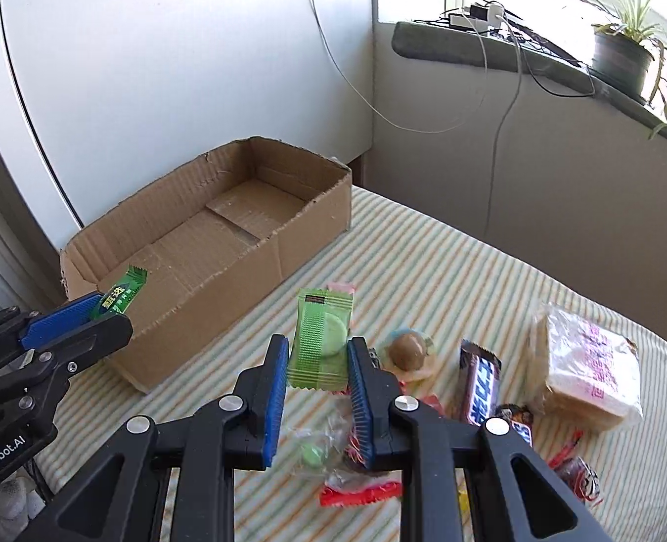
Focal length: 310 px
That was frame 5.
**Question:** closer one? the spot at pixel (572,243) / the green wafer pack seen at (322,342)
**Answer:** Out of the spot at pixel (572,243) and the green wafer pack seen at (322,342), closest to the camera is the green wafer pack seen at (322,342).

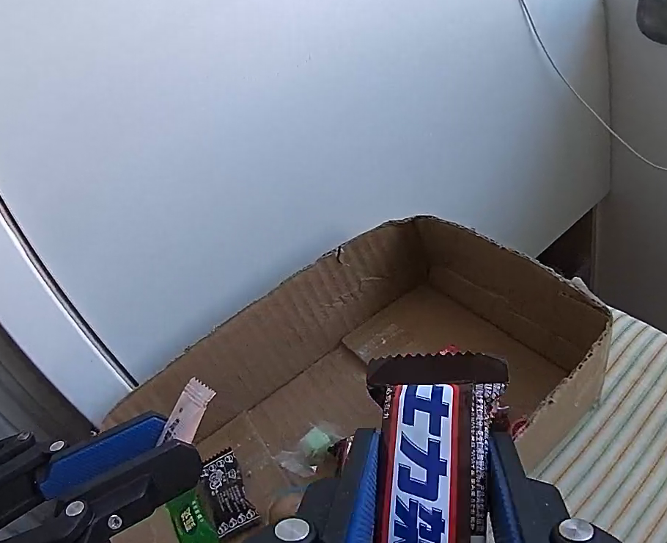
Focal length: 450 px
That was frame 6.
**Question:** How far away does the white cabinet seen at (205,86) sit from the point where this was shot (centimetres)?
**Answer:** The white cabinet seen at (205,86) lies at roughly 25.2 centimeters from the camera.

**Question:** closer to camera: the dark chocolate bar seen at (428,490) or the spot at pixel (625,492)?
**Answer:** Measured from the camera, the closer of the dark chocolate bar seen at (428,490) and the spot at pixel (625,492) is the dark chocolate bar seen at (428,490).

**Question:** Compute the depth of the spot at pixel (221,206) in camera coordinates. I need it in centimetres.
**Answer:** Measured from the camera, the spot at pixel (221,206) is 28.7 centimeters away.

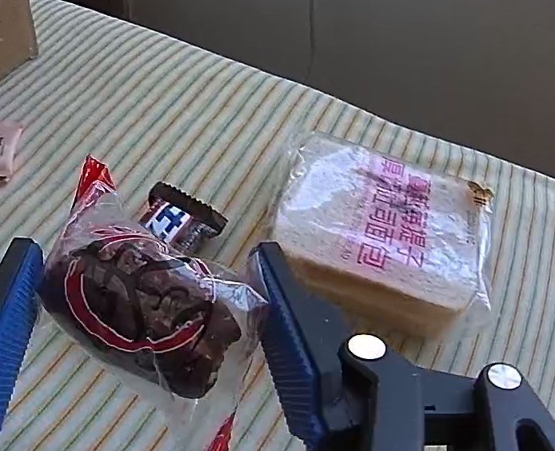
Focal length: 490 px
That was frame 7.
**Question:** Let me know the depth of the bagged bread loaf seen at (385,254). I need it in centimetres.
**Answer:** The camera sees the bagged bread loaf seen at (385,254) at a depth of 20.7 centimeters.

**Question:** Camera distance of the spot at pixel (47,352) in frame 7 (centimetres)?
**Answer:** Relative to the camera, the spot at pixel (47,352) in frame 7 sits at a depth of 19.9 centimeters.

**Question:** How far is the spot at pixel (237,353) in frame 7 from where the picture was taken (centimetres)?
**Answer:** The z-distance from the camera to the spot at pixel (237,353) in frame 7 is 10.4 centimeters.

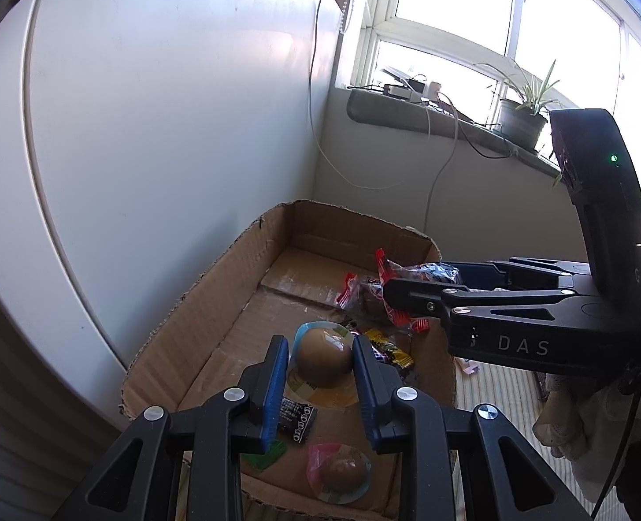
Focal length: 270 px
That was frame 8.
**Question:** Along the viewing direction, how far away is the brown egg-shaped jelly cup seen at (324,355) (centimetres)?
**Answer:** Seen from the camera, the brown egg-shaped jelly cup seen at (324,355) lies at a depth of 10.4 centimeters.

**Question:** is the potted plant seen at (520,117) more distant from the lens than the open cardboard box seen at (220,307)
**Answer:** yes

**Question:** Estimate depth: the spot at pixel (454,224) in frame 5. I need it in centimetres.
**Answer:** The spot at pixel (454,224) in frame 5 appears at a camera distance of 66.9 centimeters.

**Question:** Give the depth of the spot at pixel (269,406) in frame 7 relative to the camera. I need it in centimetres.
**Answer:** The spot at pixel (269,406) in frame 7 has a depth from the camera of 20.7 centimeters.

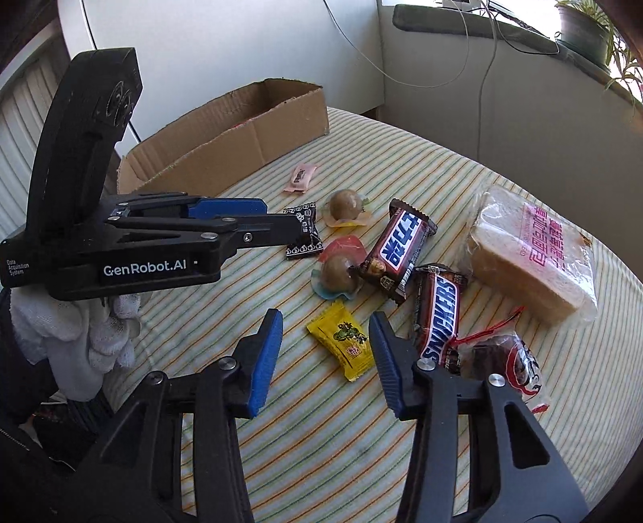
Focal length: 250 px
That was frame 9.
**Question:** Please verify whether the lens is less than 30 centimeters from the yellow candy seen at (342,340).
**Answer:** yes

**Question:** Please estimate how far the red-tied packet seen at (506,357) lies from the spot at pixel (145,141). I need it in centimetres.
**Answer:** Going straight from the red-tied packet seen at (506,357) to the spot at pixel (145,141) covers 45.1 centimeters.

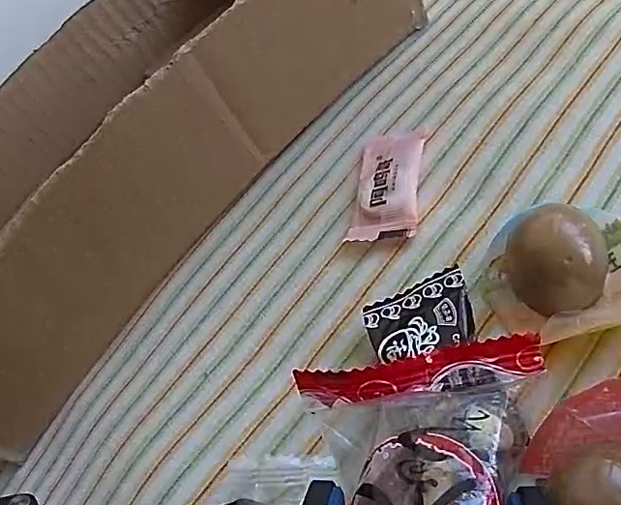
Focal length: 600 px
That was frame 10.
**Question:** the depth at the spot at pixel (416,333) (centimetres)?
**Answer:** The range from the camera to the spot at pixel (416,333) is 14.3 centimeters.

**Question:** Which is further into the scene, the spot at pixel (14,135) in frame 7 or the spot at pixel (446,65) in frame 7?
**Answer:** Comparing the spot at pixel (446,65) in frame 7 and the spot at pixel (14,135) in frame 7, the more distant object is the spot at pixel (446,65) in frame 7.

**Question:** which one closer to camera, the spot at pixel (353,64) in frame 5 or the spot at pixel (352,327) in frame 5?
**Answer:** Checking the spot at pixel (353,64) in frame 5 against the spot at pixel (352,327) in frame 5, the one with less depth is the spot at pixel (352,327) in frame 5.

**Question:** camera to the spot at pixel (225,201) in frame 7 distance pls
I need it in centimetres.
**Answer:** In camera coordinates, the spot at pixel (225,201) in frame 7 has a depth of 26.2 centimeters.

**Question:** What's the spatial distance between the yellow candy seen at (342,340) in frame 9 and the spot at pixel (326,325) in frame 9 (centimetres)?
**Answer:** As the crow flies, the yellow candy seen at (342,340) in frame 9 to the spot at pixel (326,325) in frame 9 is 1.5 centimeters.

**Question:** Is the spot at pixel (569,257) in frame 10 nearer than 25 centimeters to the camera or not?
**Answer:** yes

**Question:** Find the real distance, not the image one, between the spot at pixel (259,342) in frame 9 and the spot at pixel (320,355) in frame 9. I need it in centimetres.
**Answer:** The spot at pixel (320,355) in frame 9 lies at a distance from the spot at pixel (259,342) in frame 9 of about 6.4 centimeters.

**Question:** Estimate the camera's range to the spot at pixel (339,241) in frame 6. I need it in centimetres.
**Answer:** From where the picture was taken, the spot at pixel (339,241) in frame 6 is about 34.7 centimeters away.

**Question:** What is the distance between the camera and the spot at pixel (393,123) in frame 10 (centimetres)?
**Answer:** Judging by eye, the spot at pixel (393,123) in frame 10 is 21.1 centimeters from the camera.

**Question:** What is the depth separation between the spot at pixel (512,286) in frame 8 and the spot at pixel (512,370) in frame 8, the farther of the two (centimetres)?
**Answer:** The depth of the spot at pixel (512,370) in frame 8 exceeds that of the spot at pixel (512,286) in frame 8 by 6.7 centimeters.

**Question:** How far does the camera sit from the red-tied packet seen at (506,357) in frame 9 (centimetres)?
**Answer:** Relative to the camera, the red-tied packet seen at (506,357) in frame 9 sits at a depth of 9.0 centimeters.

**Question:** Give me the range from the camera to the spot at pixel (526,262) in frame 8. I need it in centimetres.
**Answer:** The image puts the spot at pixel (526,262) in frame 8 at a depth of 14.9 centimeters.

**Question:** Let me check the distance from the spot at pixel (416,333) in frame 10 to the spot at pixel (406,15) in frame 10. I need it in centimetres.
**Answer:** The actual distance between the spot at pixel (416,333) in frame 10 and the spot at pixel (406,15) in frame 10 is close to 15.1 centimeters.

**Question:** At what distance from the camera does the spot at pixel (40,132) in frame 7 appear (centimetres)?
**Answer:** The distance from the camera to the spot at pixel (40,132) in frame 7 is 26.8 centimeters.

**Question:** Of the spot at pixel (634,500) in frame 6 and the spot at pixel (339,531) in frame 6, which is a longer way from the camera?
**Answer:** Of the spot at pixel (634,500) in frame 6 and the spot at pixel (339,531) in frame 6, the more remote from the camera is the spot at pixel (634,500) in frame 6.

